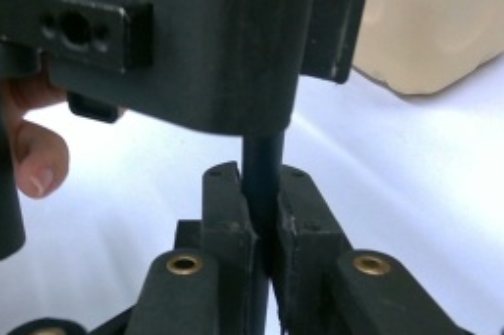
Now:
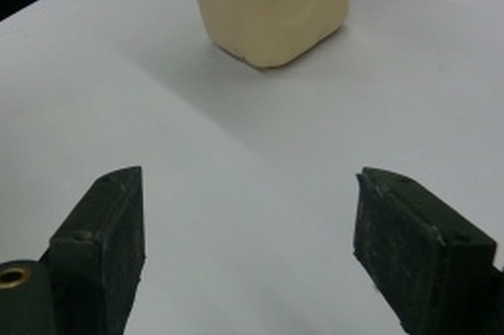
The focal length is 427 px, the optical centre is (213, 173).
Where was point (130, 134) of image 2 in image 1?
hidden
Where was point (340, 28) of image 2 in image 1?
[503, 52]
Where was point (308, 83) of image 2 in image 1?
[464, 117]
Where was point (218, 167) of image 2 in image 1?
[358, 210]
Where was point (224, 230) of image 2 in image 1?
hidden
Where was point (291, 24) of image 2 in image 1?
[452, 49]
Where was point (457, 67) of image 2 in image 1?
out of view
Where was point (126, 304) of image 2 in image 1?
on the gripper
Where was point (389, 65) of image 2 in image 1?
out of view
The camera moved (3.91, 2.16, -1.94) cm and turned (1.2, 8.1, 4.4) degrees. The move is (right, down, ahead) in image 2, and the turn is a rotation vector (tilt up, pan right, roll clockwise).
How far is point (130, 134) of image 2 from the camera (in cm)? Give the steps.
Same point in image 1: hidden, so can't triangulate
Depth by eye: about 27.2 cm
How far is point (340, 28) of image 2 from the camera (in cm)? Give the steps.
Same point in image 1: (503, 52)
Lens distortion: small
With the camera's turn undone = (503, 52) rotated by (-1.2, -8.1, -4.4) degrees = (412, 53)
Shift in x = 412 - 340 = 72 px
Pixels from centre = 412 - 213 = 199 px
Depth = (focal length * move right - pixels from centre * move ahead) / shift = (427 * 3.91 - 199 * (-1.94)) / 72 = (1669.57 - (-386.06)) / 72 = 2055.63 / 72 = 28.6 cm
